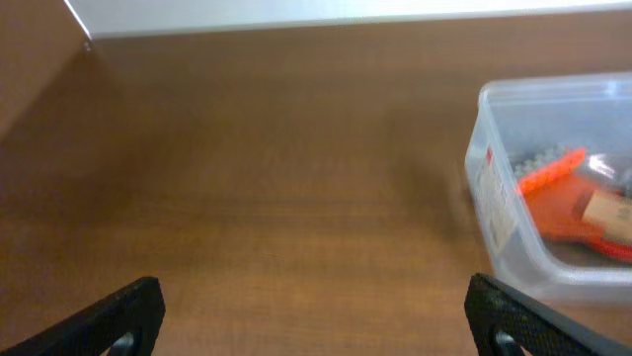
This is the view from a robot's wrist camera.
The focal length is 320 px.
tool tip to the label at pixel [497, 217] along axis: 15.7 cm
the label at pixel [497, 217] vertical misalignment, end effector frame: 7.5 cm down
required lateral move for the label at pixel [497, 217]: right
